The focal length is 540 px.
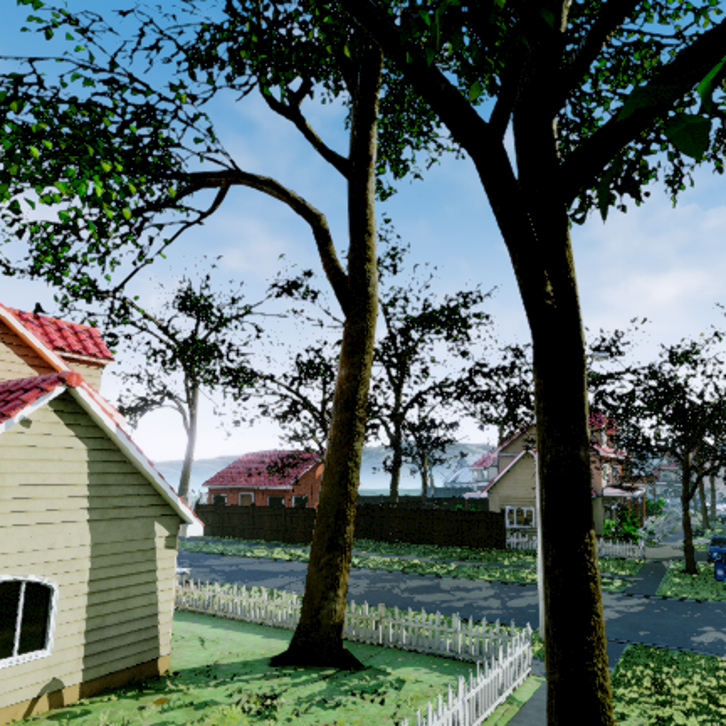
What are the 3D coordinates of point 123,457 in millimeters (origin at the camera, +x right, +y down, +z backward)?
(-5298, 2198, -12791)

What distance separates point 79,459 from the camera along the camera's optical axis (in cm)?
1201

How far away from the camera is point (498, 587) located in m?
22.5

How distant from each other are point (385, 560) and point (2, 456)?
74.2 feet

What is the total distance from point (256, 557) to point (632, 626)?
2234cm

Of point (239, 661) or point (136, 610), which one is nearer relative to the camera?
point (136, 610)

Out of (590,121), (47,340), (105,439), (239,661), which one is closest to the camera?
(105,439)

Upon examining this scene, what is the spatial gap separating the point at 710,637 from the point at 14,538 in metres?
18.1

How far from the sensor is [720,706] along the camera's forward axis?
33.2 ft

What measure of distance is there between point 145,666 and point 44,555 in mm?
3647

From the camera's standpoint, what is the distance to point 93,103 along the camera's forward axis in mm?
13369

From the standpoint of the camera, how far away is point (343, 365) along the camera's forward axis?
14.7m

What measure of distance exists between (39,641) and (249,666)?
452 cm

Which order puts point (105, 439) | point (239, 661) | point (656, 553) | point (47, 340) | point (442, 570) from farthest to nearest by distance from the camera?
point (656, 553) → point (442, 570) → point (47, 340) → point (239, 661) → point (105, 439)

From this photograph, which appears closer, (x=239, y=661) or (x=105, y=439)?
(x=105, y=439)

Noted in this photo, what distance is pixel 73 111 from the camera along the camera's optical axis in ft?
40.4

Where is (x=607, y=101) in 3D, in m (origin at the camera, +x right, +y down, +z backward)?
(6.87, -7.22, -14.62)

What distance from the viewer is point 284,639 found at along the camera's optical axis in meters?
15.4

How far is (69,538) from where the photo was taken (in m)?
11.6

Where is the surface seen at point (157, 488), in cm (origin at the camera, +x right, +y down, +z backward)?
(-476, 302, -1326)

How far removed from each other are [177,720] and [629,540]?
2639cm

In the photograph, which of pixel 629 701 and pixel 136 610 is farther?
pixel 136 610

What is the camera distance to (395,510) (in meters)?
36.8
